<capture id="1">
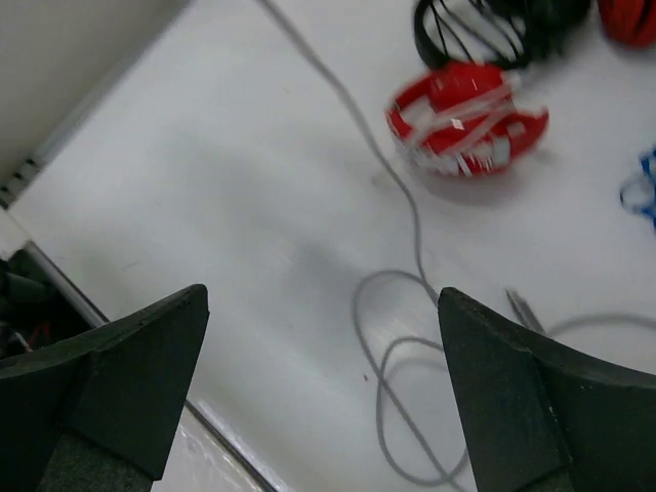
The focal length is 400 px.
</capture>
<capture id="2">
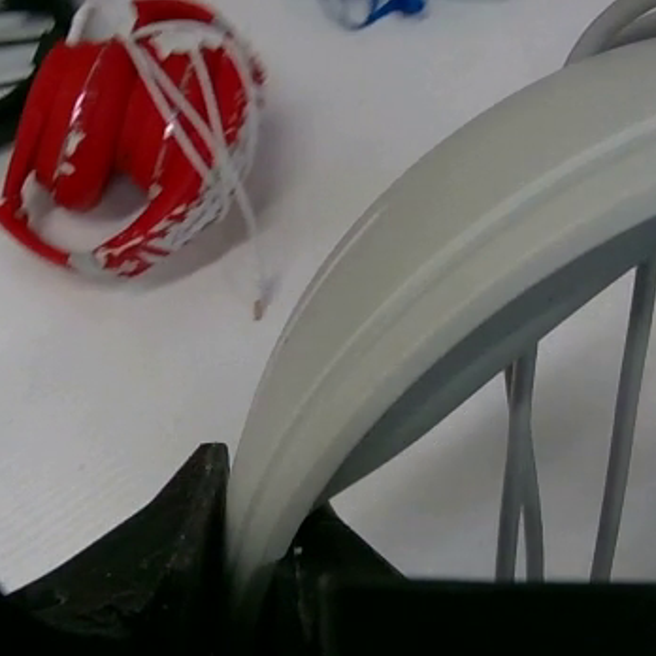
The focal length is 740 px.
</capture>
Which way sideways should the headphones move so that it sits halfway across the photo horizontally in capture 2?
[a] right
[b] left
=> a
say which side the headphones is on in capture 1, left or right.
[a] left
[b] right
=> b
